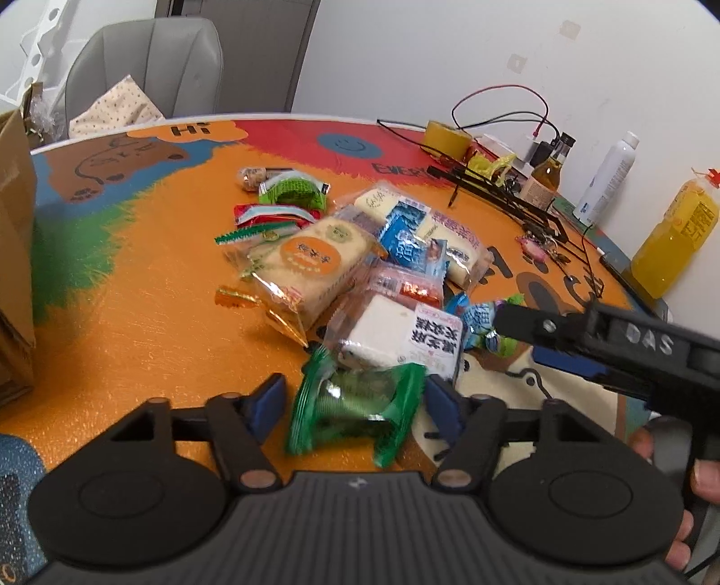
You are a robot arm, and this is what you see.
Suppose the planner flips the frame vertically. Which side, right or left, holds the brown bottle at pixel (538,191)?
Answer:
right
In a y-up frame laid over the photo, is the y component of the offset vector from the green packet at pixel (336,405) toward the brown bottle at pixel (538,191) positive or negative?
Answer:
positive
Suppose the green packet at pixel (336,405) and the brown bottle at pixel (538,191) switched positions. On which side of the brown bottle at pixel (538,191) would the green packet at pixel (336,405) then be, right or left?
Answer:
right
